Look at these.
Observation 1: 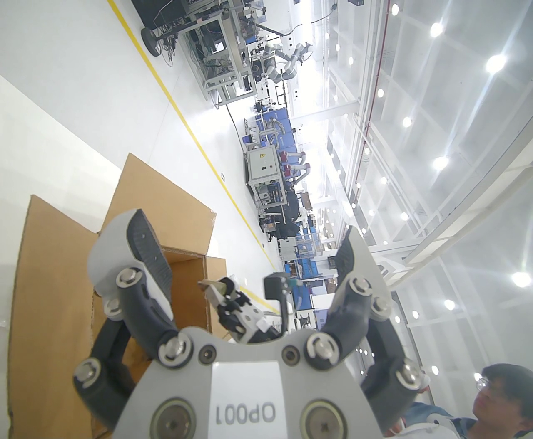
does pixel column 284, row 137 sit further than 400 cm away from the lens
yes
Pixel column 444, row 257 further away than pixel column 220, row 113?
yes
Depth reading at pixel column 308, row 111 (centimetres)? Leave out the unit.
697
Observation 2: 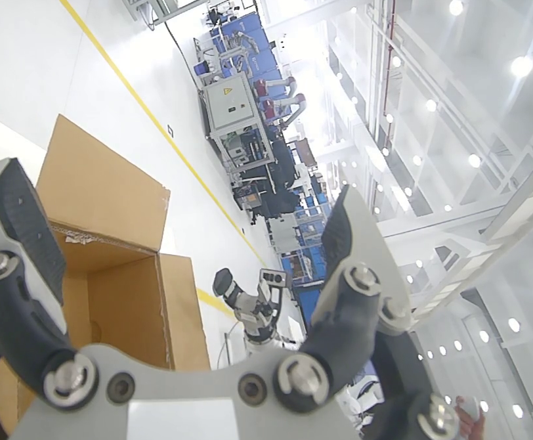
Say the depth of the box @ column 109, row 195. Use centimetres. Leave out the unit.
42
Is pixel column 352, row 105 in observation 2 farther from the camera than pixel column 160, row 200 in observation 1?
yes
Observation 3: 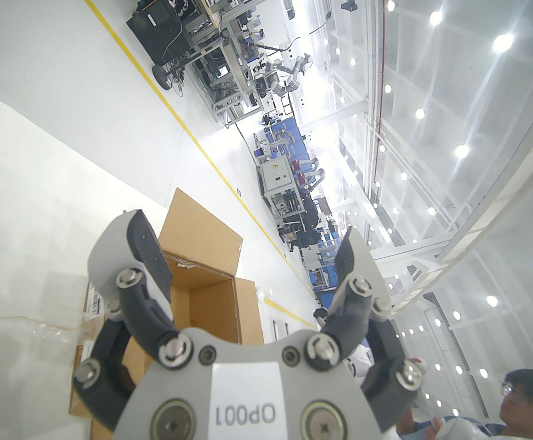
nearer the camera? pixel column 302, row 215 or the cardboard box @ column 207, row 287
cardboard box @ column 207, row 287
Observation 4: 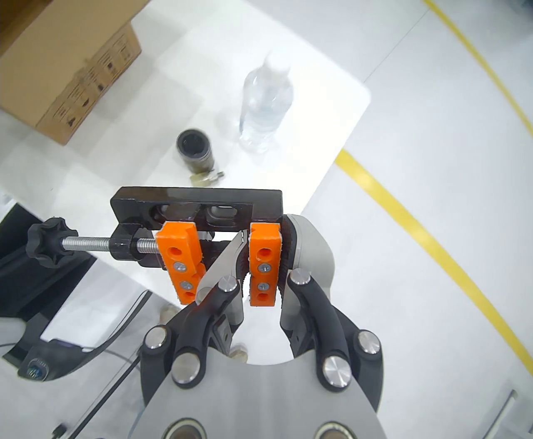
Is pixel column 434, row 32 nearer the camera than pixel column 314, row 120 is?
no
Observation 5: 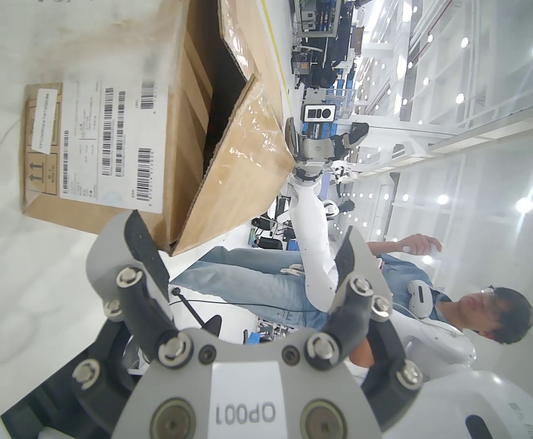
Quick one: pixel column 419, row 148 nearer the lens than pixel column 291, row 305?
no
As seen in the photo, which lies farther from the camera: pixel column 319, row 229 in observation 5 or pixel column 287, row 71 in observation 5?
pixel column 287, row 71 in observation 5
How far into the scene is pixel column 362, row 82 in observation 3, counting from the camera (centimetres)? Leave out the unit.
528
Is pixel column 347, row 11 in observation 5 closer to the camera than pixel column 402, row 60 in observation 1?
yes
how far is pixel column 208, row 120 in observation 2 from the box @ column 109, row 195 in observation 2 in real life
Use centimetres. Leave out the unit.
507
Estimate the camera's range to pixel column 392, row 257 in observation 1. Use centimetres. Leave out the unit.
659
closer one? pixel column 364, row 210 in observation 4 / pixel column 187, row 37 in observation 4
pixel column 187, row 37 in observation 4
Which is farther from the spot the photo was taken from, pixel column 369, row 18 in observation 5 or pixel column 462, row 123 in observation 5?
pixel column 369, row 18 in observation 5
